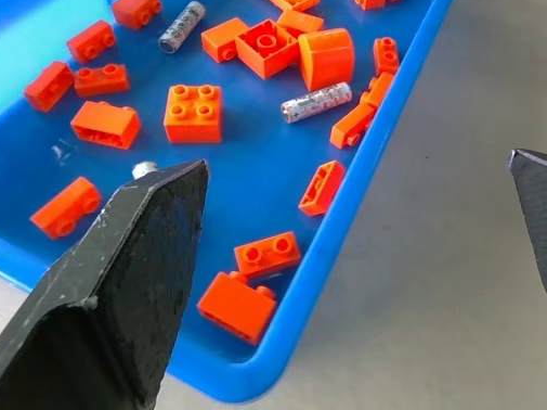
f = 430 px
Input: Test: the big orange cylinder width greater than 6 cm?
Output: No
